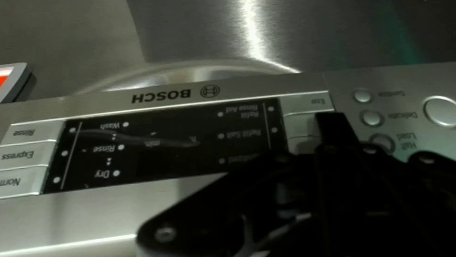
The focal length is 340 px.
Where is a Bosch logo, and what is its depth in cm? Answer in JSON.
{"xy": [210, 90], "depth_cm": 20.3}
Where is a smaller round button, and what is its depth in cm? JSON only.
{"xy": [363, 96], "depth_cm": 19.7}
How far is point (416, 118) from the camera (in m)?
0.187
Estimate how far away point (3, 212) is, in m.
0.157
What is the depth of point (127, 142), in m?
0.180
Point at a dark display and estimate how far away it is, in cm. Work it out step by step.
Pixel: (177, 142)
Endpoints: (53, 157), (284, 130)
Span in the image = sqrt((284 - 53)^2 + (157 - 130)^2) = 233 px
Real span: about 11.9 cm
Depth = focal length * real span / span in the image = 340 * 11.9 / 233 = 17.4 cm
